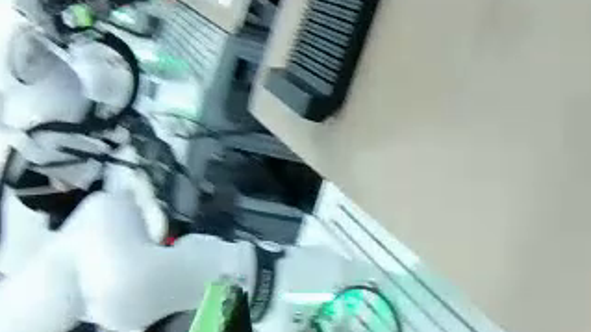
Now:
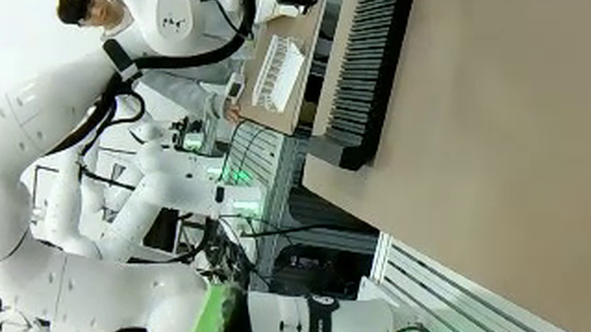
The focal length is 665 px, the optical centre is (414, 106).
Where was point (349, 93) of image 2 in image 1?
[317, 29]
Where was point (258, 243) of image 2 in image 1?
[190, 146]
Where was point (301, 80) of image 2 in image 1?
out of view
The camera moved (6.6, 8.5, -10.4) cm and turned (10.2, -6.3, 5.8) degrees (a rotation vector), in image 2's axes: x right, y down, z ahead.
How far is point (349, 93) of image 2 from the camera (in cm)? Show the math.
Match in image 1: (317, 29)
Lens distortion: small
Without the rotation = (317, 29) rotated by (-10.2, 6.3, -5.8) degrees = (390, 154)
Disparity in y = 154 − 93 = 61 px
Pixels from centre = 154 − 106 = 48 px
Depth = (focal length × move down − pixels from centre × move ahead) ÷ disparity = (665 × 8.5 − 48 × (-10.4)) ÷ 61 = (5652.5 − (-499.2)) ÷ 61 = 6151.7 ÷ 61 = 100.8 cm
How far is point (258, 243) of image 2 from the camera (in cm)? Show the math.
Match in image 1: (190, 146)
Lens distortion: too large to triangulate
Depth by eye ≈ 205.7 cm
